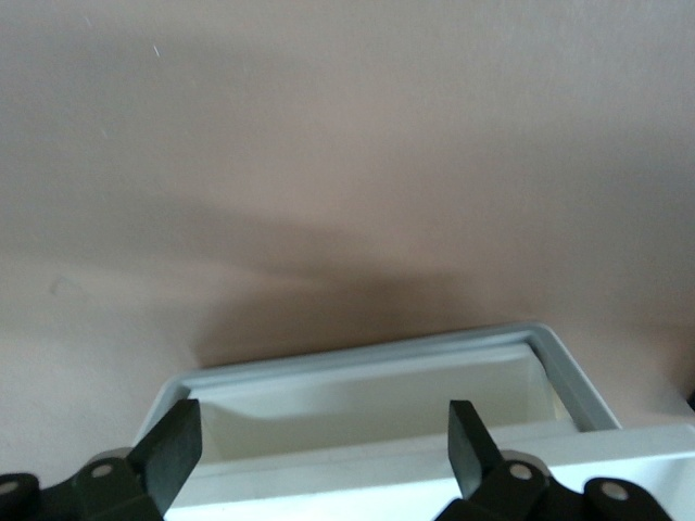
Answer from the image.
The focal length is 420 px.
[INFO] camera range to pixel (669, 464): 17.8 cm
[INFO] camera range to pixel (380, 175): 25.3 cm
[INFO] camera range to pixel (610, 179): 25.0 cm
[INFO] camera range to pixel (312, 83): 22.9 cm
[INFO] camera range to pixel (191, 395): 31.0 cm
